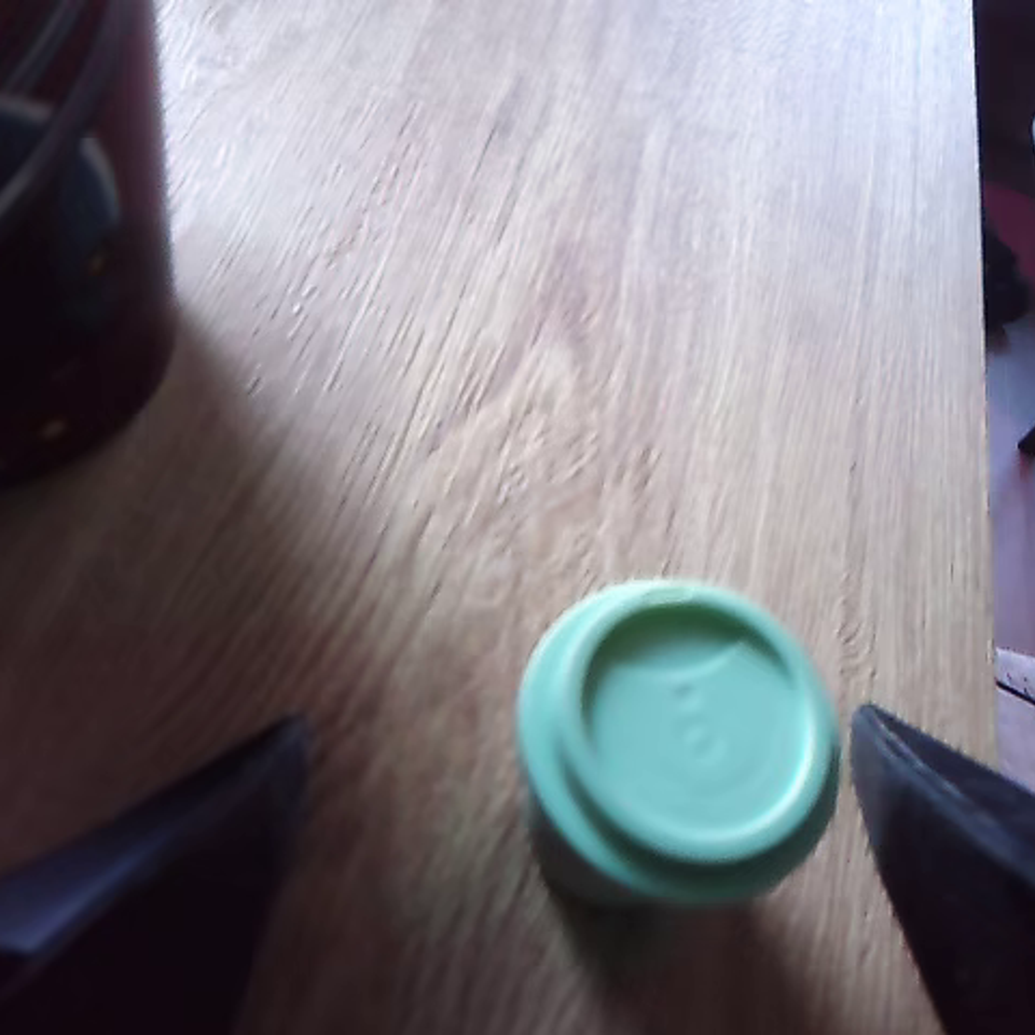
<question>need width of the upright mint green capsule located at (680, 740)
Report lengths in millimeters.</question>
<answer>Approx. 35 mm.</answer>
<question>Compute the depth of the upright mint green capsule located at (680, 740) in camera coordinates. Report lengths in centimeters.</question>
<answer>Approx. 10.5 cm.</answer>
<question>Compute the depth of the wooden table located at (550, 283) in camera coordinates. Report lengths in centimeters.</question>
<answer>Approx. 19.6 cm.</answer>
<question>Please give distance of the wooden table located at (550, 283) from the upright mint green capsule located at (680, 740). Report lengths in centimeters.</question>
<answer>Approx. 11.6 cm.</answer>
